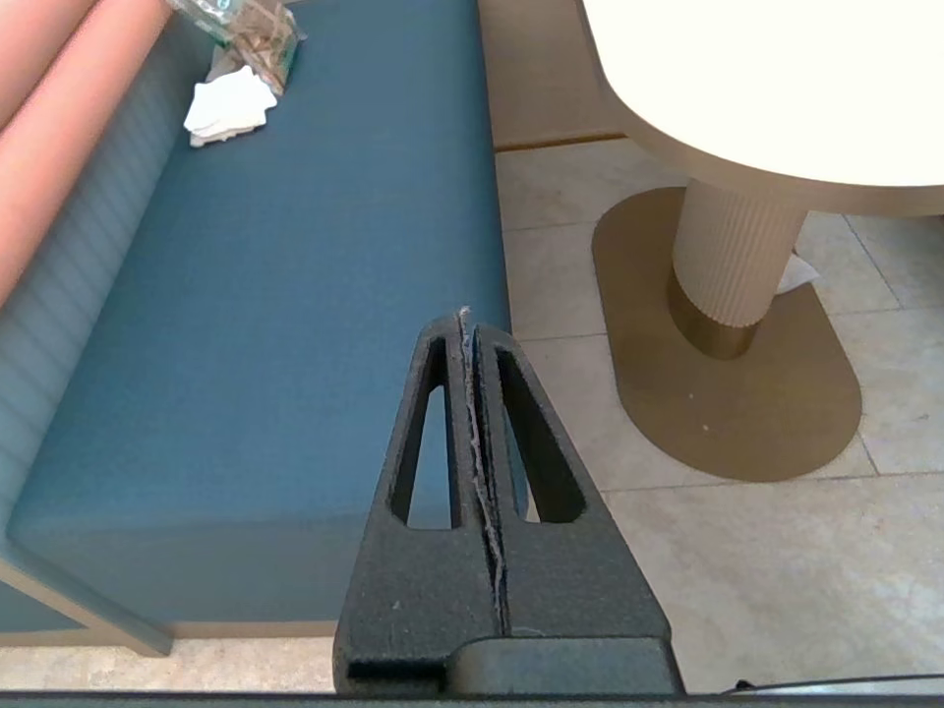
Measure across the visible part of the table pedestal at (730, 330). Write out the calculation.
Real size ≈ 44.1 cm
Opposite edges: (614, 364), (820, 305)
Size in pixels = √((820 − 614)² + (364 − 305)²) = 214 px
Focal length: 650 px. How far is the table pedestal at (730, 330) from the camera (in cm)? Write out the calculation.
Depth = focal length × real size / size in pixels = 650 × 44.1 / 214 = 133.9 cm
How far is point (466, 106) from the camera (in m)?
1.00
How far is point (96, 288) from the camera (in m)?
0.85
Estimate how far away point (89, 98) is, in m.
0.80
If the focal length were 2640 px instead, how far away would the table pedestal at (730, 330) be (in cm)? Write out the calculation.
Depth = focal length × real size / size in pixels = 2640 × 44.1 / 214 = 544.0 cm
